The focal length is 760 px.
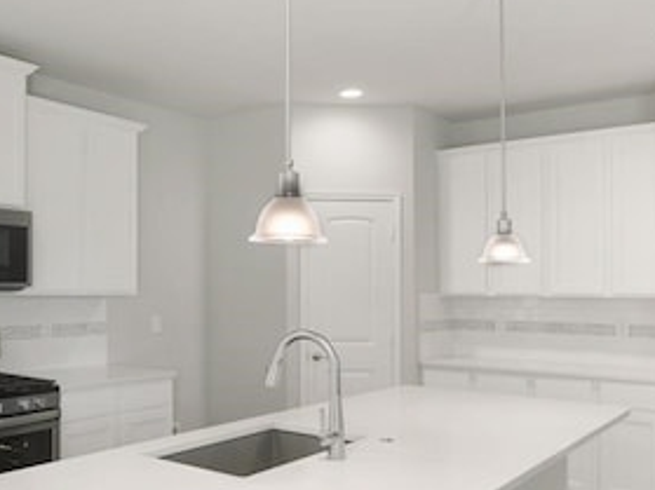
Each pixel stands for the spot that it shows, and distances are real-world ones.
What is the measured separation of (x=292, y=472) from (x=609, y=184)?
3701mm

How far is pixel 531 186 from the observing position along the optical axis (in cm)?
543

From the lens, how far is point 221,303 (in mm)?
5397

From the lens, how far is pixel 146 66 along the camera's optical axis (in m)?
4.23

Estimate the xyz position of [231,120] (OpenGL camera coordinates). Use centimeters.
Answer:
(-71, 89, -550)

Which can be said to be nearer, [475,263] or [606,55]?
[606,55]

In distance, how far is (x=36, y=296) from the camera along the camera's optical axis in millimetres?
4052

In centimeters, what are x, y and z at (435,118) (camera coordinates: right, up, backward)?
(73, 91, -582)

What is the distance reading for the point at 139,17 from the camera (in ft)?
11.4

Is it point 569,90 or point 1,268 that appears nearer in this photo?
point 1,268

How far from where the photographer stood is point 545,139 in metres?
5.36

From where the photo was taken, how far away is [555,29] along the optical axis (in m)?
3.97

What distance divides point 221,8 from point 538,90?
249 centimetres

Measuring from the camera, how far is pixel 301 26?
12.2 feet

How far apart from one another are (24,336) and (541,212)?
3.42 meters

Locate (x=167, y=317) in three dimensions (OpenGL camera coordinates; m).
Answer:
(-1.11, -0.50, -5.15)

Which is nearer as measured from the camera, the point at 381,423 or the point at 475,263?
the point at 381,423

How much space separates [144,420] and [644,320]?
3343 mm

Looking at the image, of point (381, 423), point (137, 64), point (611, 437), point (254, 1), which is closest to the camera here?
point (381, 423)

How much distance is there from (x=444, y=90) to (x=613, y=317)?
1.92 m

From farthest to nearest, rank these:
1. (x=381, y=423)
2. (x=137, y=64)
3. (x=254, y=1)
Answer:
1. (x=137, y=64)
2. (x=254, y=1)
3. (x=381, y=423)

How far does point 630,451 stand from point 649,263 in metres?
1.13

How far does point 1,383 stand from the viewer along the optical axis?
3426mm
